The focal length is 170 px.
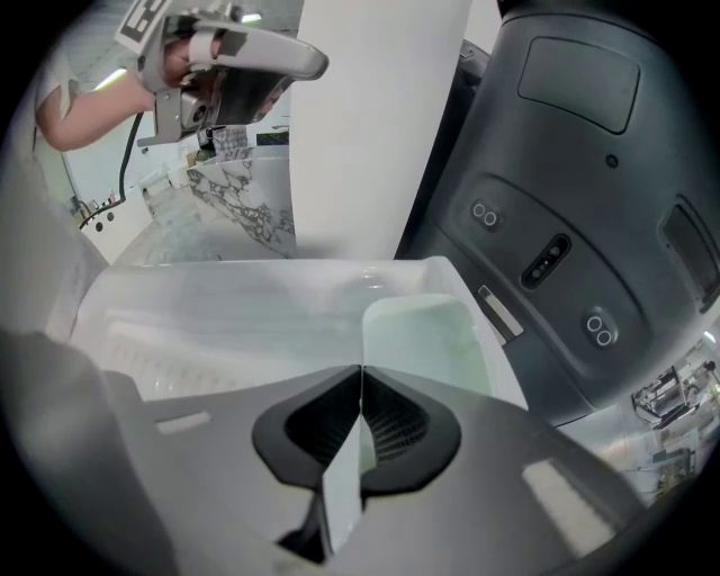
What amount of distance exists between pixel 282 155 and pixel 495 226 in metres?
0.50

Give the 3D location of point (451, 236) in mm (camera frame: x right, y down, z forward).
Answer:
(179, -94, 312)

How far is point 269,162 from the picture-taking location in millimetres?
355

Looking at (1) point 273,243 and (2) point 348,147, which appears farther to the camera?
(1) point 273,243

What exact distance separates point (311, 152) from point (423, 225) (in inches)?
10.94

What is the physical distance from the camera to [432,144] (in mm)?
237

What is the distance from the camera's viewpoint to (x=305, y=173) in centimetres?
24.6

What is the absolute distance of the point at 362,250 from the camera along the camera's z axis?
38.4 centimetres

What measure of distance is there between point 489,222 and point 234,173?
23.78 inches

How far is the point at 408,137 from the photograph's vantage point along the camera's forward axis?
22.5 cm

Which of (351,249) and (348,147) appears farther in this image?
(351,249)

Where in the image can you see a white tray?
(224,282)

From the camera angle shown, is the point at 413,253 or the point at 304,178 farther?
the point at 413,253

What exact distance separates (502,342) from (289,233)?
0.63 metres

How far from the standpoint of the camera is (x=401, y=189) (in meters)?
0.30

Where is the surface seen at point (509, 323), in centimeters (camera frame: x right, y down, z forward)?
(27.8, 7.6, 25.9)

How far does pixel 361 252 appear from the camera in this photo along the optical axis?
0.39 metres

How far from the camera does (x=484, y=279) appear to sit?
26.9cm
